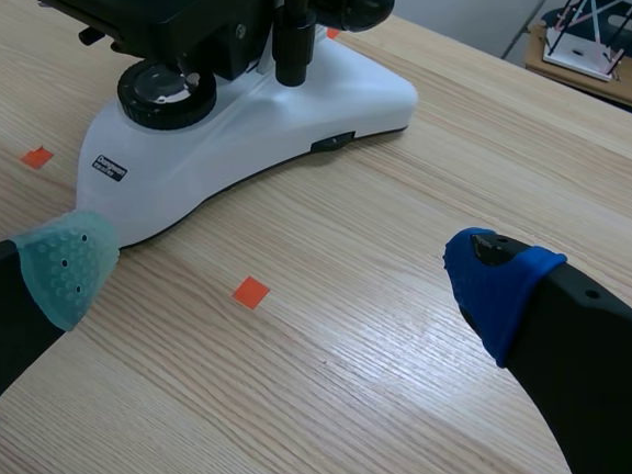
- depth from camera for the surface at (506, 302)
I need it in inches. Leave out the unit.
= 3.7
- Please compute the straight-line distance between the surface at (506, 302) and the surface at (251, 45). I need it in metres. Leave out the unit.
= 0.267
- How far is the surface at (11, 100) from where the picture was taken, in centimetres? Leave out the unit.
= 37.4
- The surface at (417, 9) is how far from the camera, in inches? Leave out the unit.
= 50.1
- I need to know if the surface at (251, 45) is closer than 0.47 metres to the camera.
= Yes
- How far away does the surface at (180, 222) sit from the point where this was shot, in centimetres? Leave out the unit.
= 32.7
